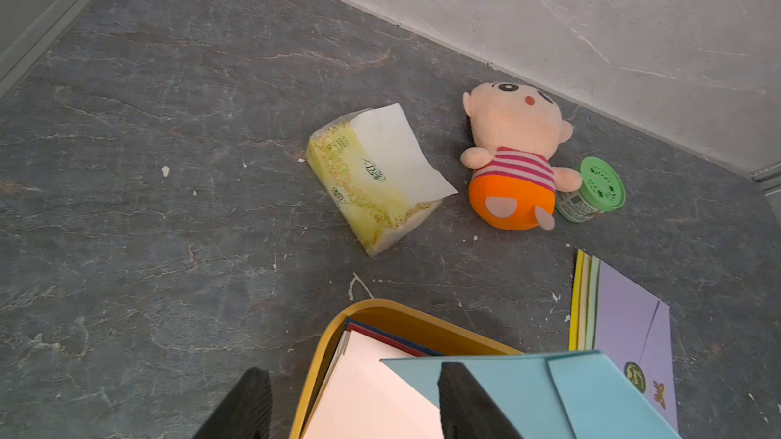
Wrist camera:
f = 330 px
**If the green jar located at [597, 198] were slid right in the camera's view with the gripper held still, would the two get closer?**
No.

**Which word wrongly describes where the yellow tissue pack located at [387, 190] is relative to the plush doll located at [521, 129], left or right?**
Right.

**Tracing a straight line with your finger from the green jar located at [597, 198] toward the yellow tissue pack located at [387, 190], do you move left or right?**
Left.

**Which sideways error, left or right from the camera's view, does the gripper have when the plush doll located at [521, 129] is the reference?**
Left.

